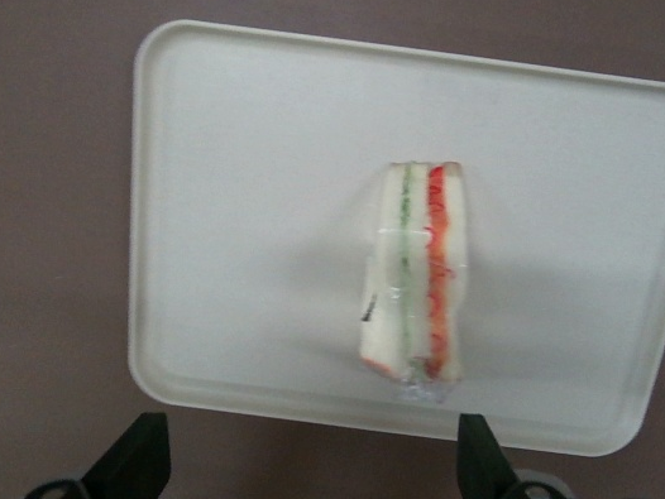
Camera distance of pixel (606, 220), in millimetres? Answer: 322 millimetres
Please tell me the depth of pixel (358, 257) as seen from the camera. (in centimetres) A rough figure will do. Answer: 34 centimetres
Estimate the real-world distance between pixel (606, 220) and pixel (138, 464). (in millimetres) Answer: 314 millimetres
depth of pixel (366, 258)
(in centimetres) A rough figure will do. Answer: 34 centimetres
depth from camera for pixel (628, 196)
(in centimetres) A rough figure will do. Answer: 32 centimetres
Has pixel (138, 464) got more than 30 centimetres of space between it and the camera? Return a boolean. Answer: False
